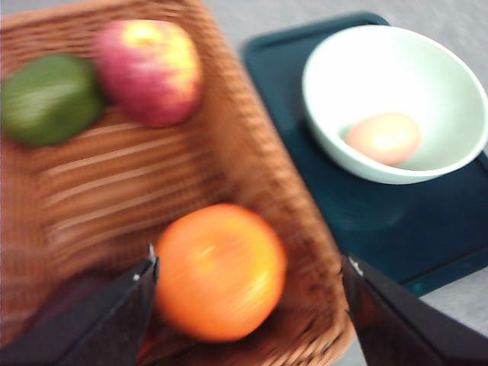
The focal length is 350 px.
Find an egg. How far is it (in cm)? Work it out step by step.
Location: (386, 137)
Edges: (359, 122), (416, 150)
Size in the image = √((416 - 359)² + (150 - 122)²) = 64 px
True size ≈ 5.1 cm
Depth = focal length · true size / size in the image = 350 · 5.1 / 64 = 27.9 cm
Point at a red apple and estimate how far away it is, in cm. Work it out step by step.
Location: (146, 59)
Edges: (148, 20), (148, 125)
Size in the image = 125 - 20 = 105 px
True size ≈ 7.5 cm
Depth = focal length · true size / size in the image = 350 · 7.5 / 105 = 25.0 cm
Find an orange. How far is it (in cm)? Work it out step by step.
Location: (223, 257)
Edges: (221, 203), (221, 341)
Size in the image = 341 - 203 = 138 px
True size ≈ 7.6 cm
Depth = focal length · true size / size in the image = 350 · 7.6 / 138 = 19.3 cm
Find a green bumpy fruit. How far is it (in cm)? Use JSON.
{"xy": [53, 99], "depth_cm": 23.8}
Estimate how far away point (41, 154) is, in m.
0.27
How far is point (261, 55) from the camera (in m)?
0.34
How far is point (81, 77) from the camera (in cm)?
24.9
